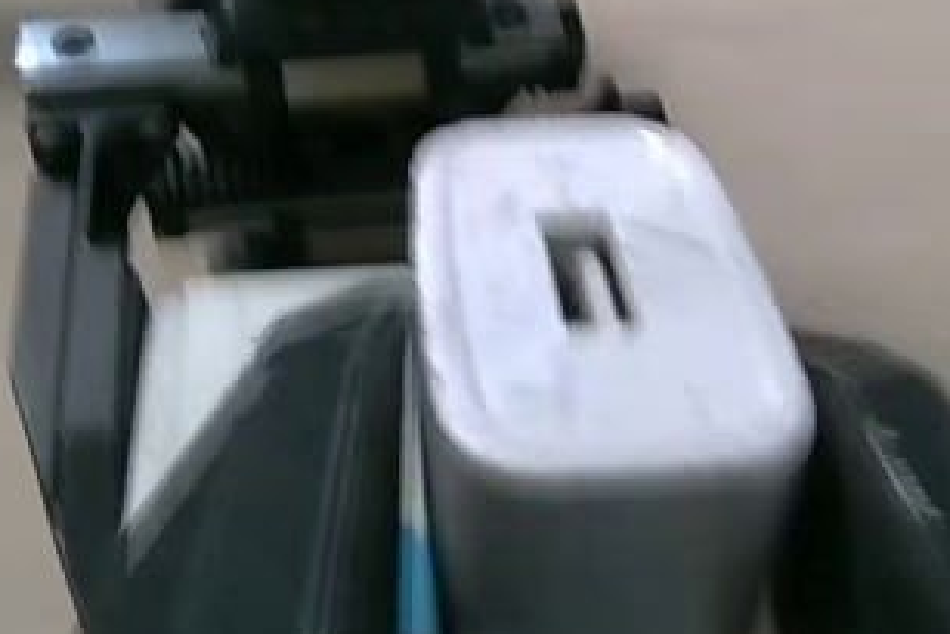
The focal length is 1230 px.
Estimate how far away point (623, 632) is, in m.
0.076
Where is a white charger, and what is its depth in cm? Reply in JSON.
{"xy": [620, 409], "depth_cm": 7.3}
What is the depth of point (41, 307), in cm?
13.7
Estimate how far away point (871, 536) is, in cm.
6.7
